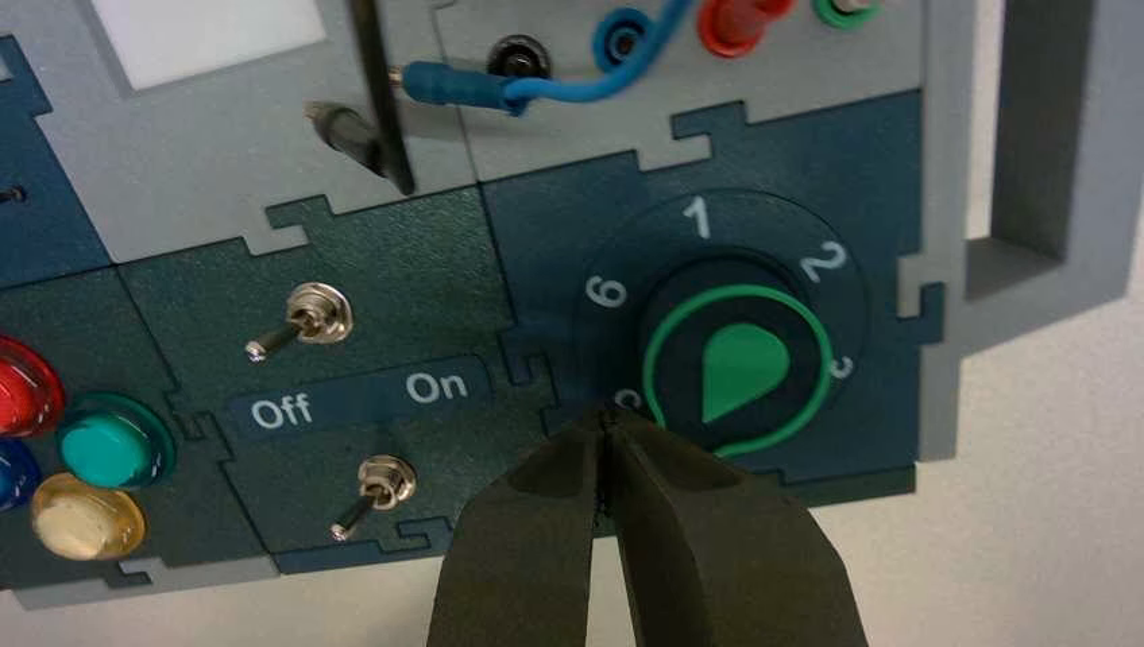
Operator: What's the minimum gripper opening that fits around the green teardrop-shaped knob at column 741, row 375? Report lengths in centimeters.
Robot: 1.9 cm.
Operator: Looking at this photo, what's the depth of the green teardrop-shaped knob at column 741, row 375? Report lengths in centimeters.
Robot: 12.6 cm.
